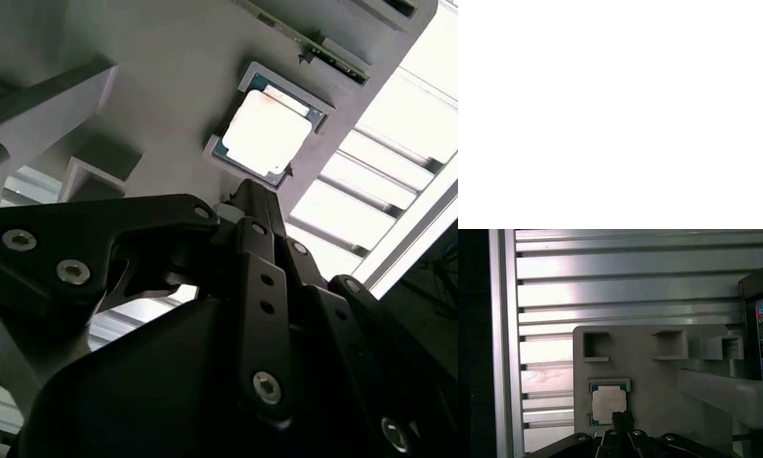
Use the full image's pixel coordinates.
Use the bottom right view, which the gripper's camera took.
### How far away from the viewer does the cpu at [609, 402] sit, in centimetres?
24.0 centimetres.

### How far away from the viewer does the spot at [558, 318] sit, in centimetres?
26.4 centimetres.

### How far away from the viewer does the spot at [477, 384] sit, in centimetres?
105.8 centimetres.

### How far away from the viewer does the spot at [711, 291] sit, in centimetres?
27.3 centimetres.

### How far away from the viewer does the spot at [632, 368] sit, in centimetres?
25.8 centimetres.

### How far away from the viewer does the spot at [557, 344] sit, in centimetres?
26.2 centimetres.

